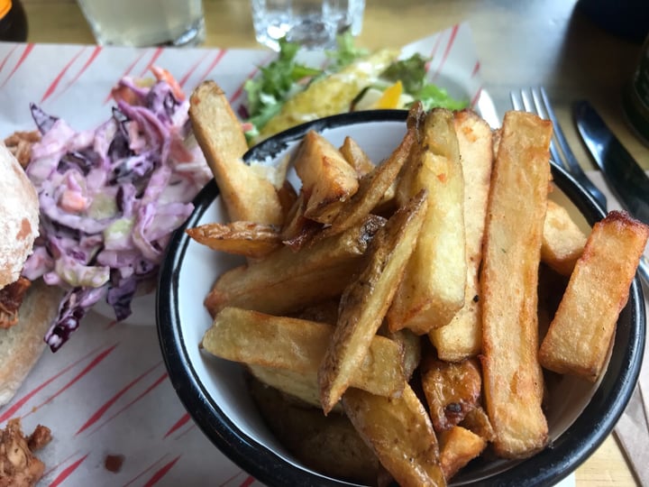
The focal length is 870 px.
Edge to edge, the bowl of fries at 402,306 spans 0.115 m.
